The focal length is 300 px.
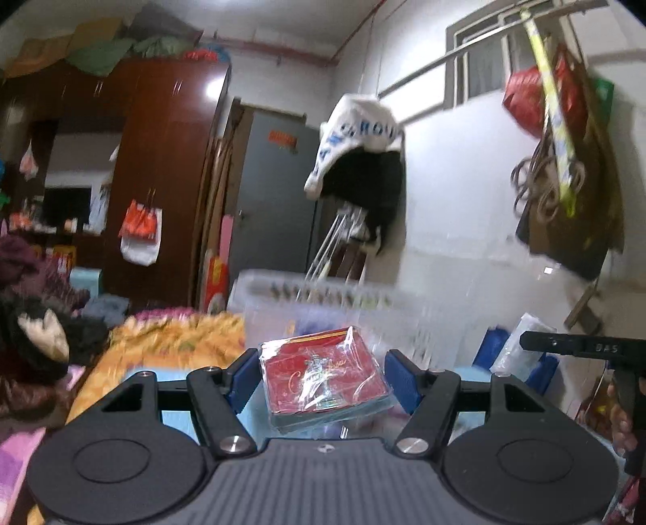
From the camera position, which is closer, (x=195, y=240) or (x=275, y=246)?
(x=195, y=240)

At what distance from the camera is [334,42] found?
7.818 ft

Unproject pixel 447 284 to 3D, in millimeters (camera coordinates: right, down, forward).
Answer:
(489, -8, 1118)

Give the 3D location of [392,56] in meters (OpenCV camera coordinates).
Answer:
(0.473, -1.562, 1.565)

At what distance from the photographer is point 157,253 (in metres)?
2.057

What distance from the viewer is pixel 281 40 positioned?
2.349 m

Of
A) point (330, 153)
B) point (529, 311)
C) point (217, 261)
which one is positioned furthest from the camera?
point (217, 261)

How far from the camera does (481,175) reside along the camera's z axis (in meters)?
0.957

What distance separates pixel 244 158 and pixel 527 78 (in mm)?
2369

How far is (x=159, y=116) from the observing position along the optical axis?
1869mm

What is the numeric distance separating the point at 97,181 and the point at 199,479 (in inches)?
124.09

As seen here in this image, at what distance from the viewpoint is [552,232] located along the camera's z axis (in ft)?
1.626

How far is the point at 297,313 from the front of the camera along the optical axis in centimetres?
25.7

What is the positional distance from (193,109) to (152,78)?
0.522 meters

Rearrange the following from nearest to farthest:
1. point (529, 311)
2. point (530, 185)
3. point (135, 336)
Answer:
point (530, 185)
point (529, 311)
point (135, 336)

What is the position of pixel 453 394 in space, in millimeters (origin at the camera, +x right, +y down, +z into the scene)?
(41, 34, 84)

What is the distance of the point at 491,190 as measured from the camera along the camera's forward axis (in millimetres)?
914

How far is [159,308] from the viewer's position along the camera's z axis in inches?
85.20

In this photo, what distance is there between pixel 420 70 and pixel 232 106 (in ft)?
6.979

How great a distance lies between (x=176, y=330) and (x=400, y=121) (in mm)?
1557

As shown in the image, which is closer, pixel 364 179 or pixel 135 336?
pixel 135 336

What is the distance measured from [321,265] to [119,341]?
139.5 centimetres

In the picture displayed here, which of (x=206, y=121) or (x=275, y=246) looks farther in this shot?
(x=275, y=246)
